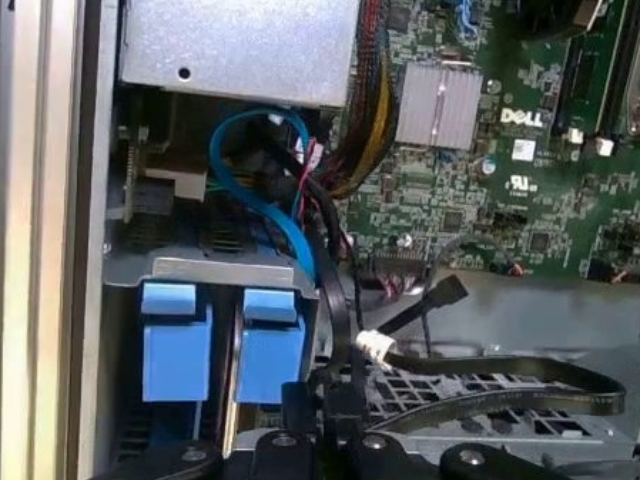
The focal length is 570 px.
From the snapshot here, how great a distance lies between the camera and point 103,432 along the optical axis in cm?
22.1

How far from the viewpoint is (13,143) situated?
29.0cm

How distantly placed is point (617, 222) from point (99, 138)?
0.323 metres

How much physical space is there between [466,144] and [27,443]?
0.313 metres

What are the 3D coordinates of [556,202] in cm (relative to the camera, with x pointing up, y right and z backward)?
(2.2, 14.0, -34.7)

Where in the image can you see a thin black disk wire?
(341,312)

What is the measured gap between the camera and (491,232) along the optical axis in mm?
342

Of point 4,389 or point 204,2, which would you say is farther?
point 4,389

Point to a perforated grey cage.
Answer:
[473,382]

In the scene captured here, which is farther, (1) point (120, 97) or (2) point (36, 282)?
(2) point (36, 282)

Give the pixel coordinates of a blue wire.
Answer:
(253,200)

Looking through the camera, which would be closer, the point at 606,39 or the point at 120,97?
the point at 120,97

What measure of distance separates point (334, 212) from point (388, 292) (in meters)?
0.106

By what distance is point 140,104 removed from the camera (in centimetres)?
17.4

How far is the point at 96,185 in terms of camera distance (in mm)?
146

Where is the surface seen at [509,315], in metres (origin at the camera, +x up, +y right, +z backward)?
(-0.048, 0.121, -0.374)

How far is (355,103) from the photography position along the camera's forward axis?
0.236 meters

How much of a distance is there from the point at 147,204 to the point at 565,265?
27.6 cm

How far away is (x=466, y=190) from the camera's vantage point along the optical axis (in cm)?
33.2

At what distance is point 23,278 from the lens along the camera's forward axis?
1.006 feet
